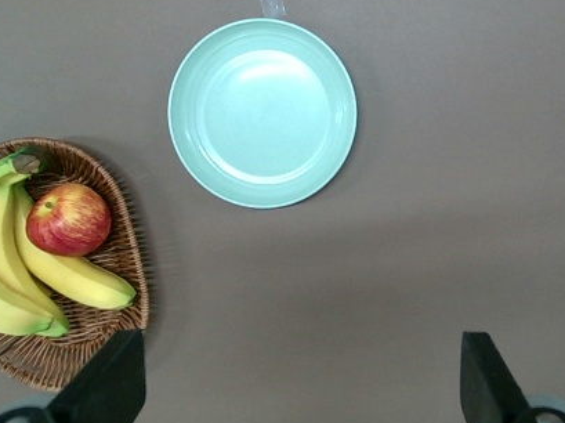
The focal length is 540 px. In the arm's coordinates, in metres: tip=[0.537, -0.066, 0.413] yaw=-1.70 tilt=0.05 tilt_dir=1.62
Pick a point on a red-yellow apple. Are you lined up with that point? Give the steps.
Red-yellow apple: pixel (68, 223)
Where the gripper would land: (349, 159)
Offset right in the picture ≈ -0.275 m
Offset up in the picture ≈ -0.050 m
Picture right, in the arm's axes = (cos(yaw), sin(yaw)) = (cos(-1.70), sin(-1.70)) = (-0.129, -0.992)
Picture up, in the arm's axes = (-sin(yaw), cos(yaw)) = (0.992, -0.129)
Move = offset right × picture right + offset up × picture up = -0.275 × (-0.129, -0.992) + (-0.050) × (0.992, -0.129) = (-0.014, 0.279) m
Target = tip + move = (0.537, -0.066) + (-0.014, 0.279) = (0.523, 0.213) m
Distance to move = √((-0.014)² + 0.279²) = 0.279 m
Lined up (within 0.02 m)? 0.279 ≥ 0.02, so no
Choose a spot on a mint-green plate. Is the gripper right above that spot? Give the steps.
Mint-green plate: pixel (261, 98)
Where the gripper would land: (349, 159)
Offset right in the picture ≈ -0.093 m
Offset up in the picture ≈ 0.068 m
Picture right, in the arm's axes = (cos(yaw), sin(yaw)) = (cos(-1.70), sin(-1.70)) = (-0.129, -0.992)
Picture up, in the arm's axes = (-sin(yaw), cos(yaw)) = (0.992, -0.129)
Move = offset right × picture right + offset up × picture up = -0.093 × (-0.129, -0.992) + 0.068 × (0.992, -0.129) = (0.079, 0.083) m
Target = tip + move = (0.537, -0.066) + (0.079, 0.083) = (0.616, 0.017) m
Distance to move = √(0.079² + 0.083²) = 0.115 m
Lined up (within 0.02 m)? 0.115 ≥ 0.02, so no
